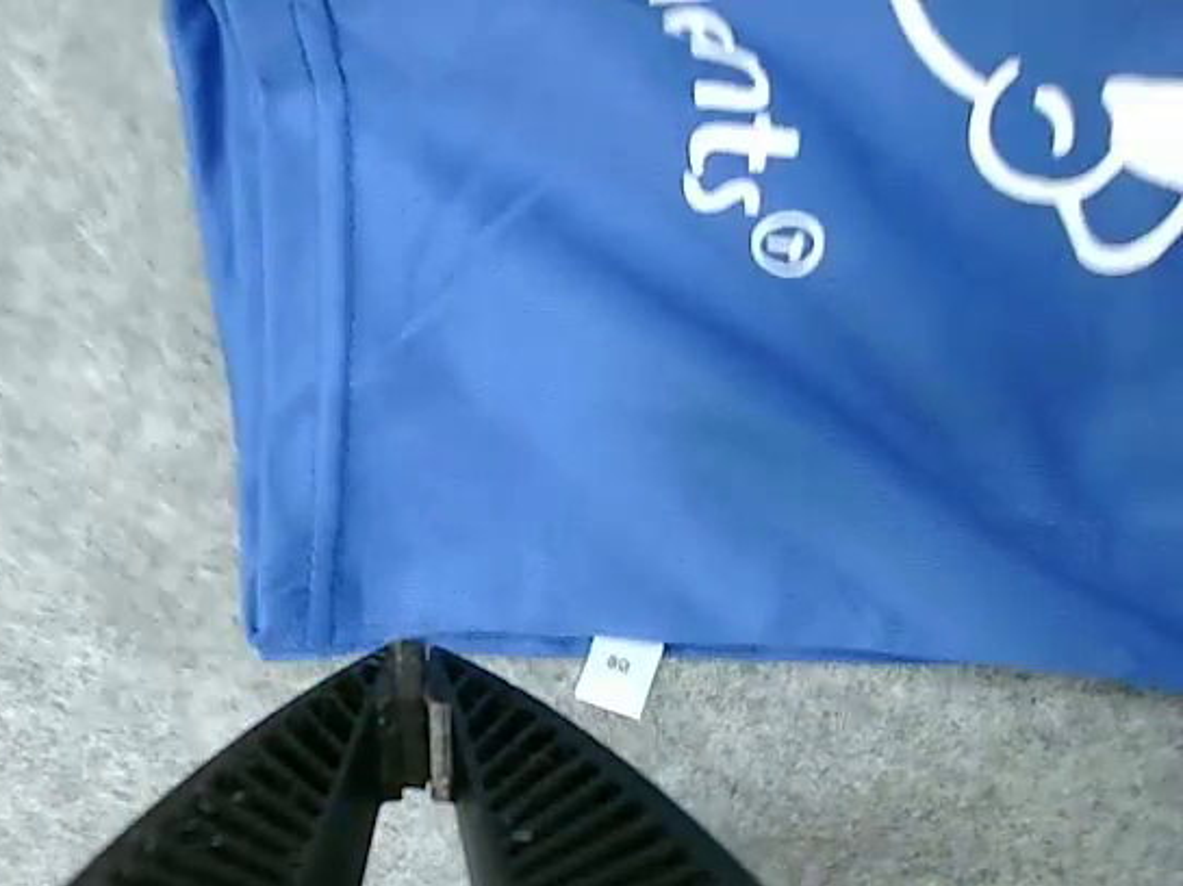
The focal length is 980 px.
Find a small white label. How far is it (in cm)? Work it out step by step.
Location: (619, 674)
Edge pixels: (606, 708), (630, 640)
Span in pixels = sqrt((630 - 606)^2 + (708 - 640)^2) = 72 px
Physical span ≈ 1.6 cm
Depth = focal length * physical span / span in pixels = 980 * 1.6 / 72 = 21.8 cm
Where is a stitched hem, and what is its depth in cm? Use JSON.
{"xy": [281, 326], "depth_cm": 19.6}
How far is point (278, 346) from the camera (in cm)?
19.7
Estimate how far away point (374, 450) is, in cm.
20.3
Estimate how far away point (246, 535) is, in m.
0.209
